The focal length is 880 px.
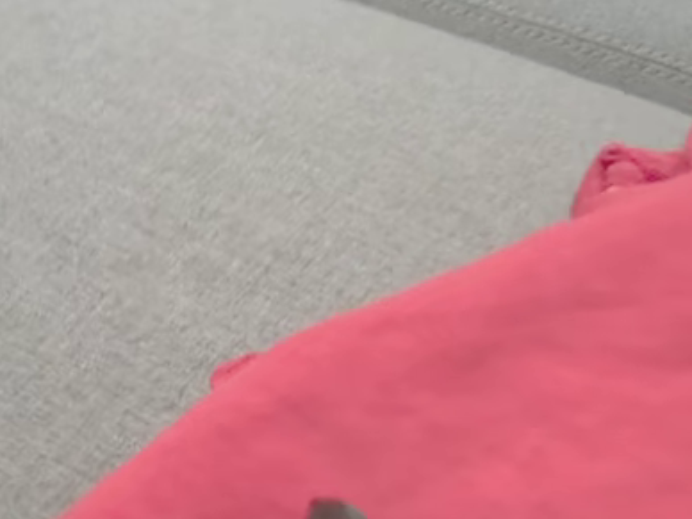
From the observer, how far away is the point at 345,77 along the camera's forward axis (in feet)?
0.95

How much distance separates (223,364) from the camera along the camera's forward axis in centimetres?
16.8

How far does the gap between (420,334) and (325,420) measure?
1.7 centimetres

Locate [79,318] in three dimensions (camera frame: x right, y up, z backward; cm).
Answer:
(-5.2, -1.0, -17.2)

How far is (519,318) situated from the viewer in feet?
0.41

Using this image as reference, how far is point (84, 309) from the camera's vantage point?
0.572 ft

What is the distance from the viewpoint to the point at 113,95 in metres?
0.25

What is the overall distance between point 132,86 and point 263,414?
0.17 meters

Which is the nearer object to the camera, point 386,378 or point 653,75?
point 386,378

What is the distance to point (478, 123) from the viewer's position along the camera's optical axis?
282 millimetres

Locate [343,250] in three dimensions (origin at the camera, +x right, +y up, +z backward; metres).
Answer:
(-0.001, 0.002, -0.209)

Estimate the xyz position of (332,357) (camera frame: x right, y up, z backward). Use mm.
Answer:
(-2, -13, -117)

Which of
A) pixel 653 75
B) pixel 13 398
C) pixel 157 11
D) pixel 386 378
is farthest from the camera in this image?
pixel 653 75

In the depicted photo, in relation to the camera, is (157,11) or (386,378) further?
(157,11)

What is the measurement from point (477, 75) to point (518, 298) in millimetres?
201

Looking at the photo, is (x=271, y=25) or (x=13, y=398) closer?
(x=13, y=398)

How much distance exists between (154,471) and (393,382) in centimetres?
3.2

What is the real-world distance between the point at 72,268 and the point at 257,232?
0.04m

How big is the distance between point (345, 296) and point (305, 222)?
0.03m

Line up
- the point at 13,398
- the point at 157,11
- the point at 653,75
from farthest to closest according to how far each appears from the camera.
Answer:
the point at 653,75
the point at 157,11
the point at 13,398

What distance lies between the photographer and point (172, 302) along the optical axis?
18.2 centimetres

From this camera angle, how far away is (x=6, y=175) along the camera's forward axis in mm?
206

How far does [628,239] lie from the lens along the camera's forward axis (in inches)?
5.26
